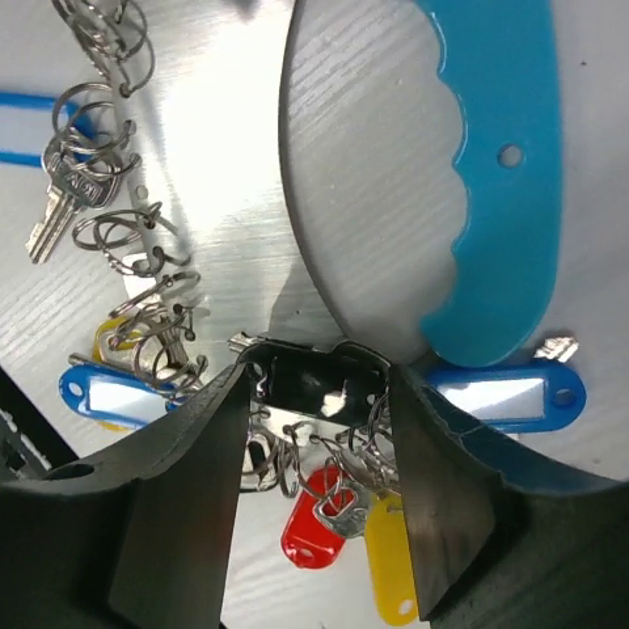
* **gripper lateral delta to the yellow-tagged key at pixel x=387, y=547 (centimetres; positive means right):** +2.2
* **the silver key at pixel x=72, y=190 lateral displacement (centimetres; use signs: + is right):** -8.1
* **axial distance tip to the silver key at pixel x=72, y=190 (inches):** 2.2
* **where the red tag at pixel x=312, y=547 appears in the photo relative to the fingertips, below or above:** below
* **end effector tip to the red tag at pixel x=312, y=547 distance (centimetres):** 7.3
